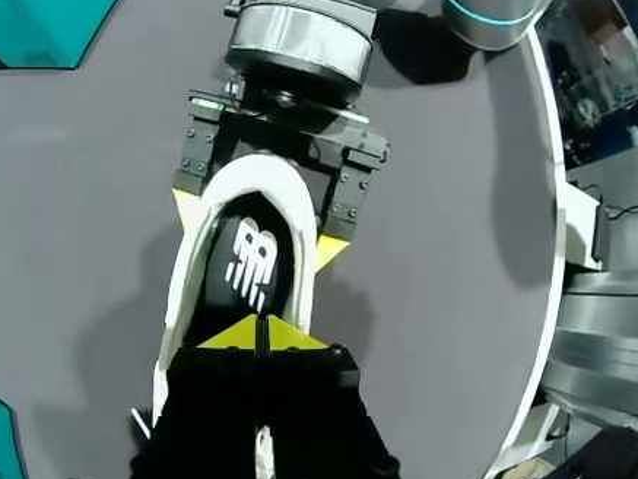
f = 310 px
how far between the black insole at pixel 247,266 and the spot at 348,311 0.104 m
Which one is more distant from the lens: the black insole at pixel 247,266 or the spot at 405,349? The spot at 405,349
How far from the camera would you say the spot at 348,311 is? 0.260 m
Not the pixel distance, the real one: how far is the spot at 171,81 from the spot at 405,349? 0.332 m
